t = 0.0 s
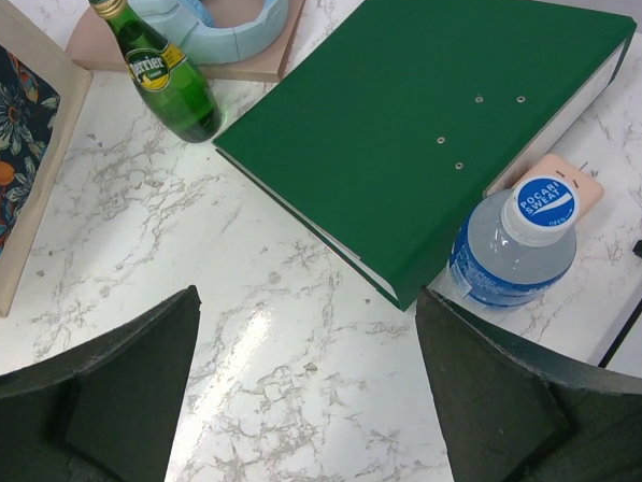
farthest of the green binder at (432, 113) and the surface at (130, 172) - The surface at (130, 172)
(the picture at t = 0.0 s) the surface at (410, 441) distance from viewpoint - 358 millimeters
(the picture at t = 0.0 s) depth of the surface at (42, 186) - 508 millimeters
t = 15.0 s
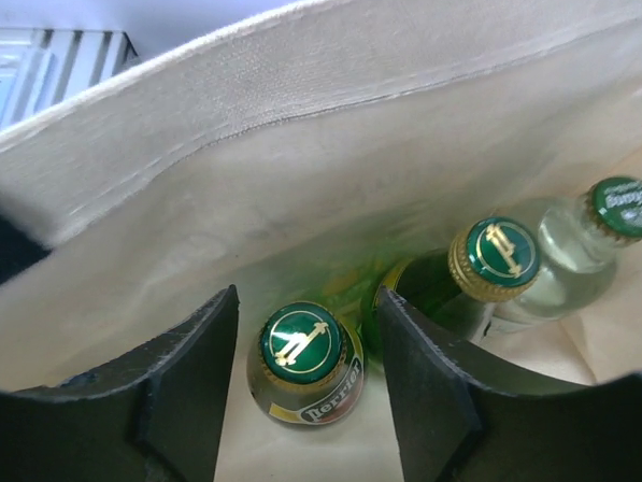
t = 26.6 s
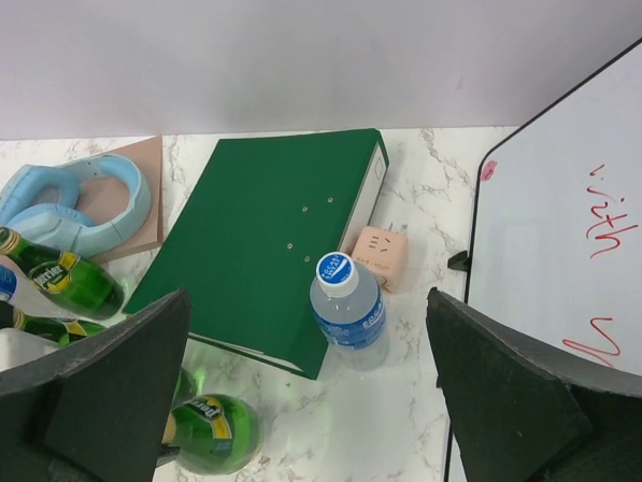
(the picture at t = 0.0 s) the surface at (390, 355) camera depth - 383 millimeters
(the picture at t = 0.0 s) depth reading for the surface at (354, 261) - 406 millimeters
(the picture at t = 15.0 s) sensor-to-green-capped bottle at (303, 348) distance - 125 millimeters
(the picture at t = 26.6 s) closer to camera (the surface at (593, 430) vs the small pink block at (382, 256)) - The surface at (593, 430)
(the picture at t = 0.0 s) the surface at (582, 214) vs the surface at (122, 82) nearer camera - The surface at (582, 214)
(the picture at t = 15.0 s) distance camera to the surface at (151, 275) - 136 millimeters
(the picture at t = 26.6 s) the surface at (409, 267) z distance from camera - 531 millimeters
